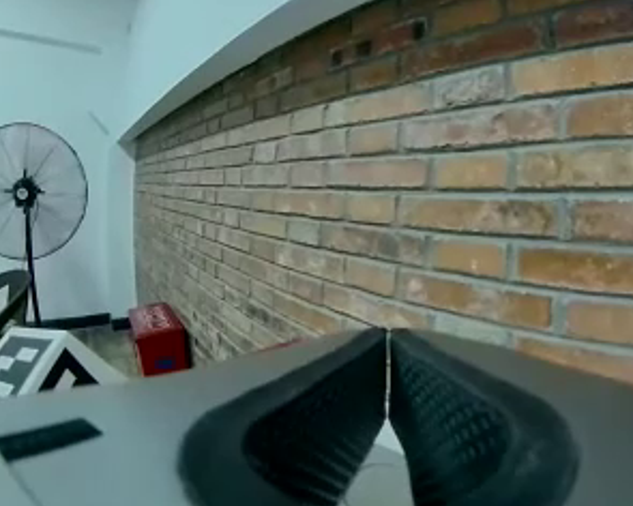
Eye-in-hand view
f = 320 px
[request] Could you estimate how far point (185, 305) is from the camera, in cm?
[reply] Point (185, 305) lies at roughly 137.9 centimetres from the camera.
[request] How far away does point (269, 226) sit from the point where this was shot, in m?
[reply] Looking through the camera, point (269, 226) is about 0.778 metres away.
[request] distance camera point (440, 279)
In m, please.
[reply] From the viewpoint of this photo, point (440, 279) is 0.440 metres away.
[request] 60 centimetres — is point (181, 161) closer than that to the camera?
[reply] No
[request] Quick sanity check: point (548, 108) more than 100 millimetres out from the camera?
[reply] Yes
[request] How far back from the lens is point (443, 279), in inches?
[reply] In this image, the depth of point (443, 279) is roughly 17.2 inches.
